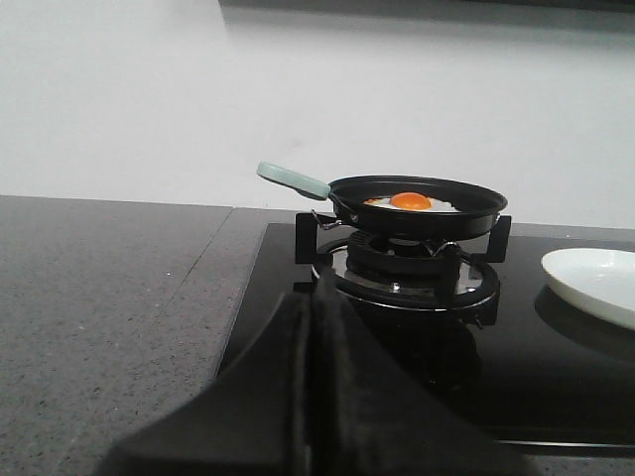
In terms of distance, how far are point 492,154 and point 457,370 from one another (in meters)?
0.470

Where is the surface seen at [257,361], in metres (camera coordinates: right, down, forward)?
(-0.010, 0.025, 0.084)

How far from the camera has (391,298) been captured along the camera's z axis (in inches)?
15.81

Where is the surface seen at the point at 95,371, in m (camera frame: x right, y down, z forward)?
(-0.138, 0.097, 0.305)

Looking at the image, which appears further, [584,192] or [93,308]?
[584,192]

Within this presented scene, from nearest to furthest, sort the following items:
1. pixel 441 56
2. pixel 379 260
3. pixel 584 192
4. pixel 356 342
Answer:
pixel 356 342 < pixel 379 260 < pixel 441 56 < pixel 584 192

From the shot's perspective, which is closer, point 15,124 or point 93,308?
point 93,308

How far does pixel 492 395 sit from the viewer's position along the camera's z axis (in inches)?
11.70

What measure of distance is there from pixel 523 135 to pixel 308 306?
684 mm

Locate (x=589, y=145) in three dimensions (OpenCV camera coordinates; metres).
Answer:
(0.396, -0.103, 0.716)

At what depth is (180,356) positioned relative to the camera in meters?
0.327

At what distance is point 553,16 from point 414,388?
0.735 meters

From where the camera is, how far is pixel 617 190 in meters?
0.734

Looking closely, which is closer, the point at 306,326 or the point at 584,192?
the point at 306,326

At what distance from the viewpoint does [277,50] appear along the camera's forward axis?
68.0cm

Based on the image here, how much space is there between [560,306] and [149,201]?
0.565m

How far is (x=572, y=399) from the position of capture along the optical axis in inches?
11.72

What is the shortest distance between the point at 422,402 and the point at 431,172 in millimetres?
678

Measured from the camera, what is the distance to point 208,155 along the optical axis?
28.22 inches

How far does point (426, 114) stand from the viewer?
27.71 inches

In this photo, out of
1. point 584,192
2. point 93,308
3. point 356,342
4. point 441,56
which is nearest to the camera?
point 356,342

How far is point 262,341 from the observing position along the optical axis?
0.311ft

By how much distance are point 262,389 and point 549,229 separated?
732 millimetres
